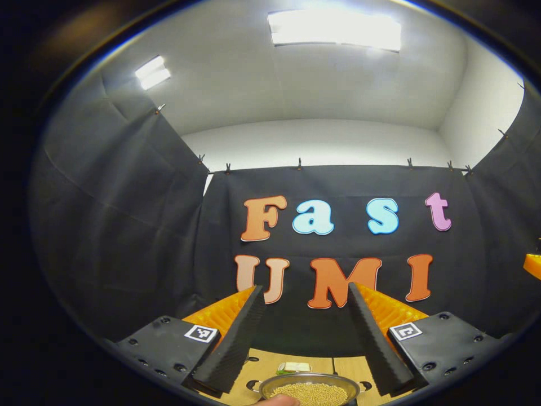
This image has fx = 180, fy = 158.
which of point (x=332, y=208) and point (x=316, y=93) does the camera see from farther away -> point (x=316, y=93)
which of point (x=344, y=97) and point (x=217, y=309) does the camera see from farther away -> point (x=344, y=97)
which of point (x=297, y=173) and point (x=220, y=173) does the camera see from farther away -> point (x=220, y=173)
